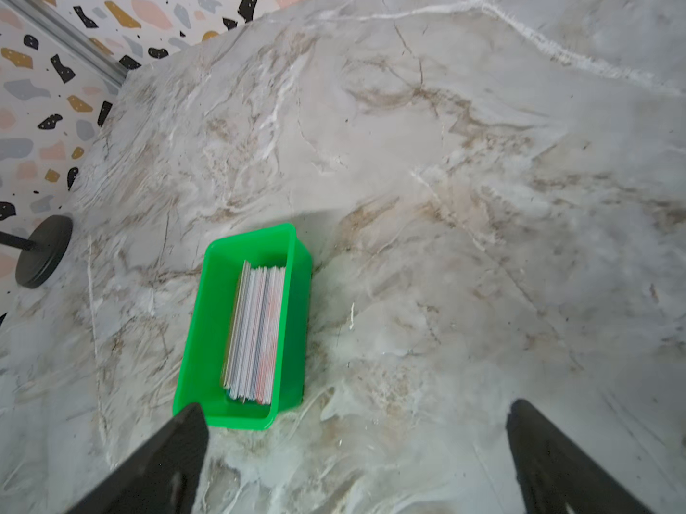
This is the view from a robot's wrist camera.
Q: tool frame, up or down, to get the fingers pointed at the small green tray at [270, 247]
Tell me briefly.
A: Go down.
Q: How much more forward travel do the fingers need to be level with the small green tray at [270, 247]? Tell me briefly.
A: Close to 174 mm.
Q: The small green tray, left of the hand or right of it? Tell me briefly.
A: Pretty sure it's left.
